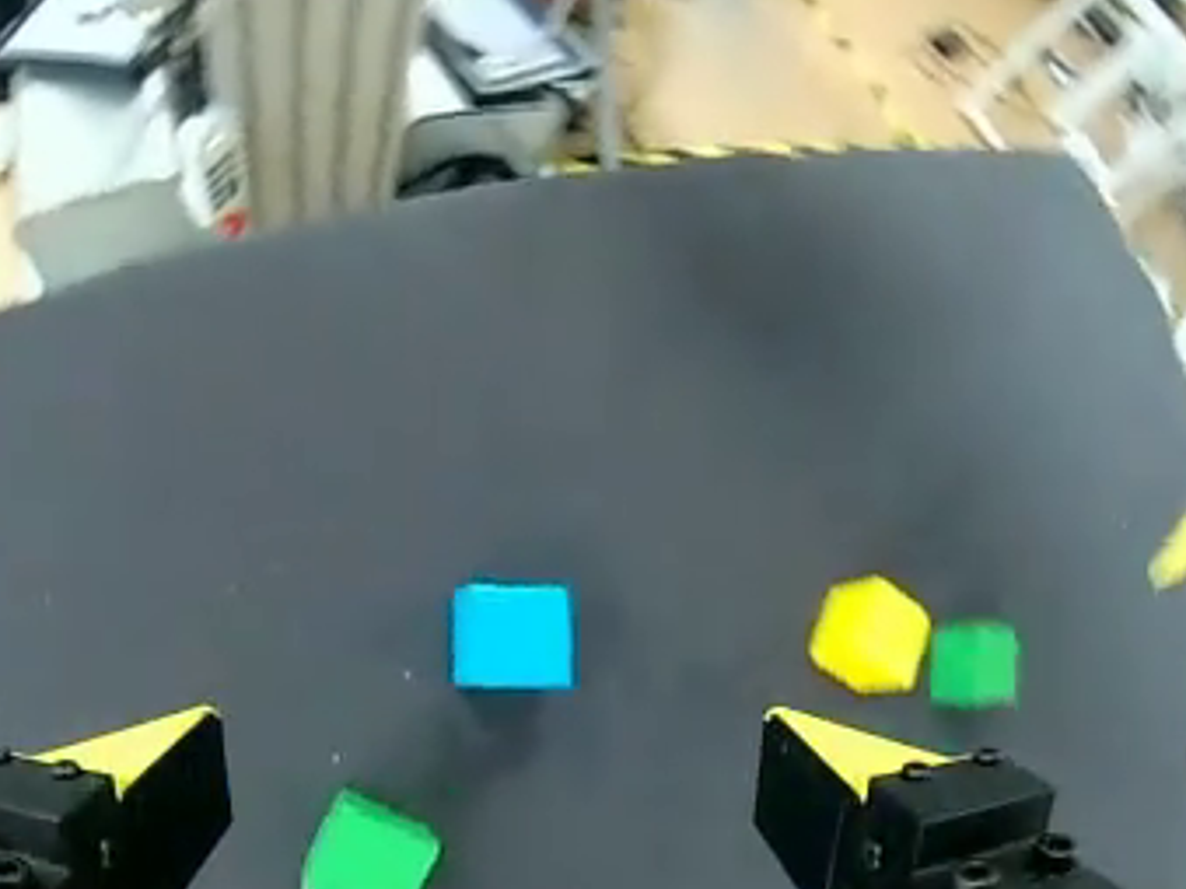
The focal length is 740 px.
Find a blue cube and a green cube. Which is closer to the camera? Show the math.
Blue cube: pixel (509, 628), depth ≈ 20.8 cm
Green cube: pixel (369, 862), depth ≈ 18.0 cm
Comparison: 18.0 < 20.8
Closer: green cube
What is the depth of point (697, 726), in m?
0.245
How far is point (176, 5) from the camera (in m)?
0.359
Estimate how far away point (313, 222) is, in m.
0.266
